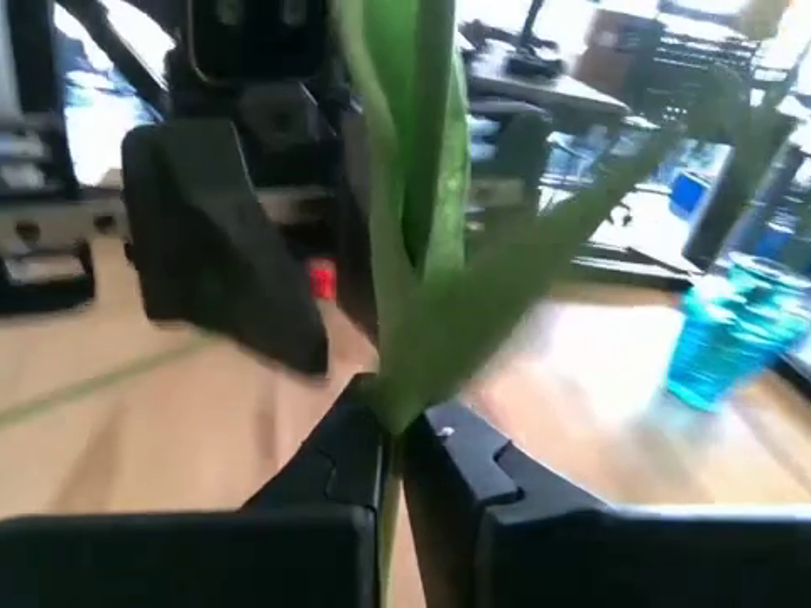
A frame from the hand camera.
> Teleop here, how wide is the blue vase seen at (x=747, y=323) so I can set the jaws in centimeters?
Probably around 8.2 cm.
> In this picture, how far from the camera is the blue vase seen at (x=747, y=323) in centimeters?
43.0 cm from the camera.
